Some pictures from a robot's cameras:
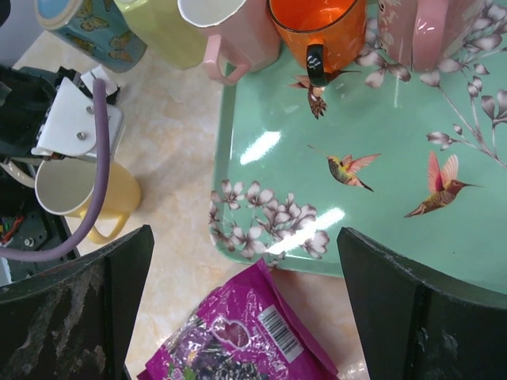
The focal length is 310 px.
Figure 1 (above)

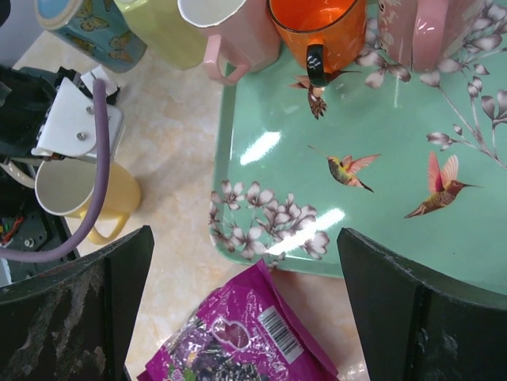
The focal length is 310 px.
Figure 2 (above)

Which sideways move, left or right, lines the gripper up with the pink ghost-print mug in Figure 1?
right
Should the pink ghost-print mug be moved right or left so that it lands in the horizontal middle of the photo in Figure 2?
left
